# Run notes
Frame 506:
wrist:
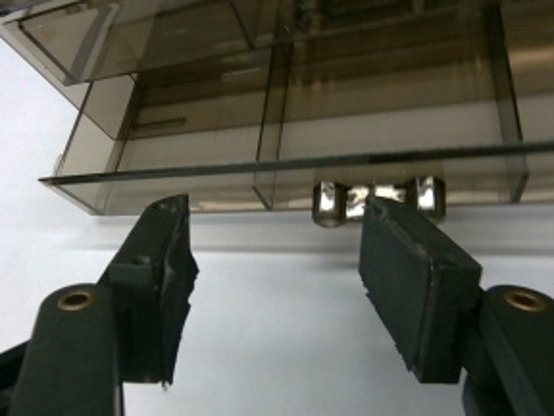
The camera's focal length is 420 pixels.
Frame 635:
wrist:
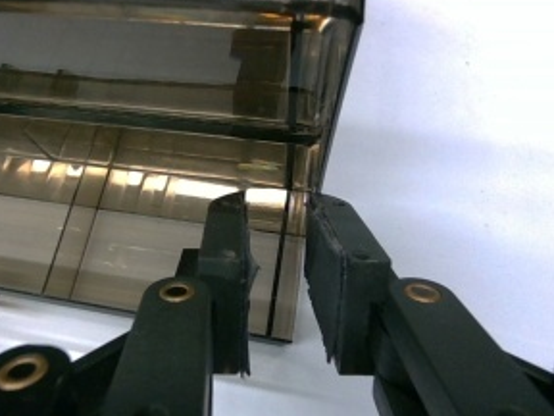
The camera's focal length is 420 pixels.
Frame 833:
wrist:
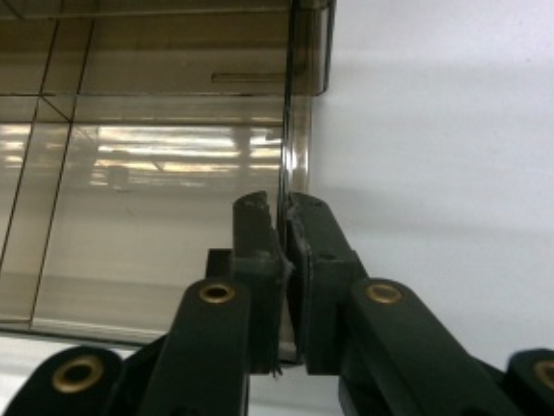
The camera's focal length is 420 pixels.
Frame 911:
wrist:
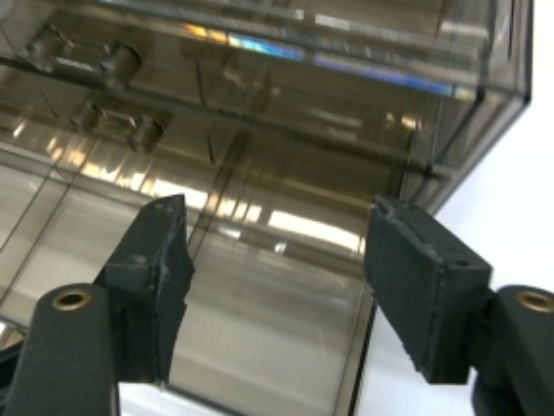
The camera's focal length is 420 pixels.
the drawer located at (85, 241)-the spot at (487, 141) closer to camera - The spot at (487, 141)
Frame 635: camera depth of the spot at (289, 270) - 14.0 cm
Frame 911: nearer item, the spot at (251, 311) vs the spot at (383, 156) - The spot at (383, 156)
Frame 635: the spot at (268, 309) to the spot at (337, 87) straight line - 9.8 cm
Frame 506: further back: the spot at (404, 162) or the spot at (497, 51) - The spot at (497, 51)
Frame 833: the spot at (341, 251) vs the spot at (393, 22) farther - The spot at (393, 22)
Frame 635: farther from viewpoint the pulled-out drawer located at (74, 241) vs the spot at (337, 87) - The pulled-out drawer located at (74, 241)
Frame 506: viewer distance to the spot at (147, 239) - 7.5 cm
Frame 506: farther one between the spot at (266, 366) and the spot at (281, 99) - The spot at (281, 99)
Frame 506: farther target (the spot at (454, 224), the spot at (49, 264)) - The spot at (49, 264)
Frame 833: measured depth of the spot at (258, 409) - 11.4 cm
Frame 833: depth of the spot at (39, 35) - 14.3 cm
